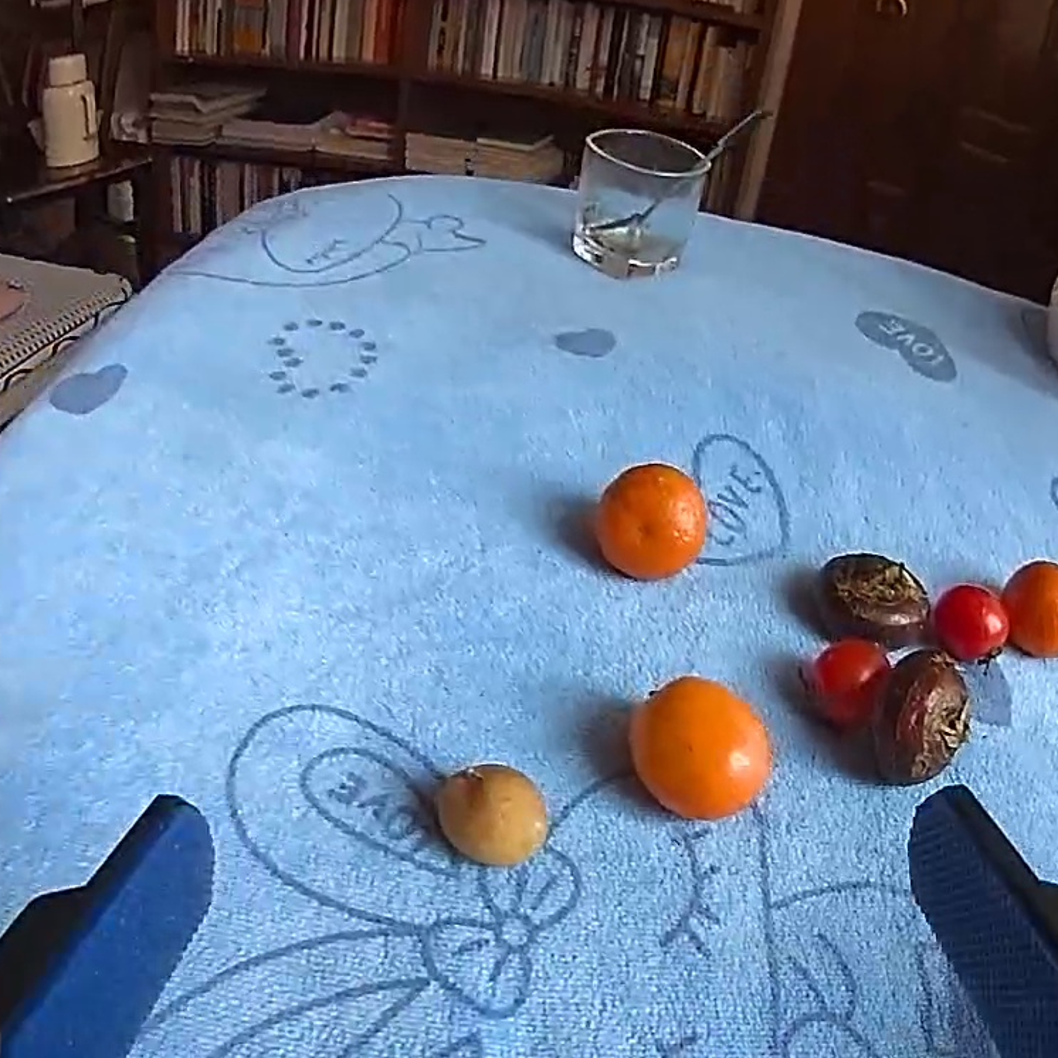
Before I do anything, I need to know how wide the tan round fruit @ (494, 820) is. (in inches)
1.0 in
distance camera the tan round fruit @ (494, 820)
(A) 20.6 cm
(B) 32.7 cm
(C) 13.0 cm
(A)
